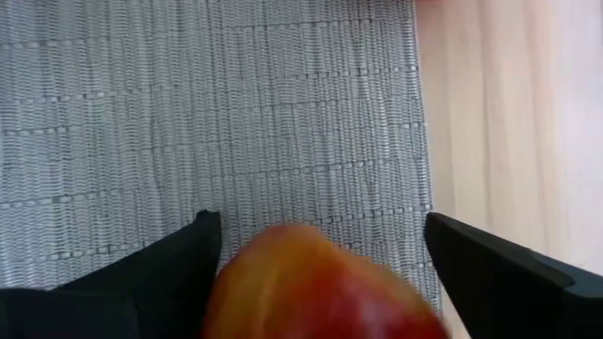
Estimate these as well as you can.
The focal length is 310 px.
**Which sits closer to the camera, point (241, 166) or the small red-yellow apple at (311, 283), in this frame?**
The small red-yellow apple at (311, 283).

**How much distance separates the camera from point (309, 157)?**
11.5 centimeters.

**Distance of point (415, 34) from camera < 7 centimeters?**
No.

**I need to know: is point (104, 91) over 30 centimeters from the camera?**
No.

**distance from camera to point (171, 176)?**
10.9 centimeters.

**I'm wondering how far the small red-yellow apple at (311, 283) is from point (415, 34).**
10.4 centimeters.

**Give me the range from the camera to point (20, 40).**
10.4 centimeters.

